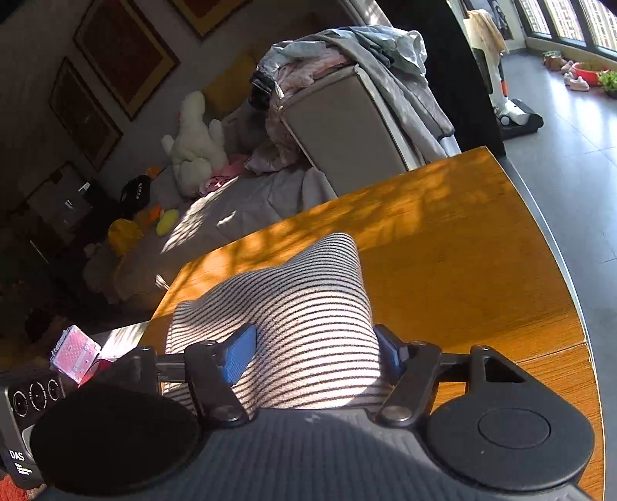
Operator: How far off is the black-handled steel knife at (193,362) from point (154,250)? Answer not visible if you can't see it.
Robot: not visible
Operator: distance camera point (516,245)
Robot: I'd estimate 0.18 m.
